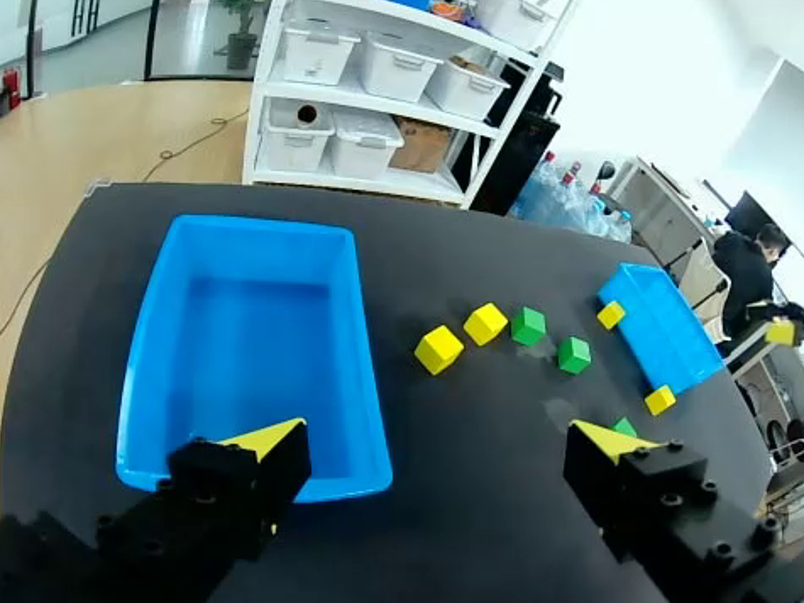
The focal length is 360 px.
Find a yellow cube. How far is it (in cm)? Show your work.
Pixel: (440, 348)
Edge pixels: (422, 364), (453, 335)
Size in pixels = √((453 − 422)² + (364 − 335)²) = 42 px
Physical size ≈ 4.0 cm
Distance from the camera = focal length × physical size ÷ size in pixels = 360 × 4.0 ÷ 42 = 34.3 cm
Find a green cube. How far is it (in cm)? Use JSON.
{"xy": [527, 326], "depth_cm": 38.4}
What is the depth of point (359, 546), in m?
0.208
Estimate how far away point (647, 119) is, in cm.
208.5
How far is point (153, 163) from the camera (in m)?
1.333
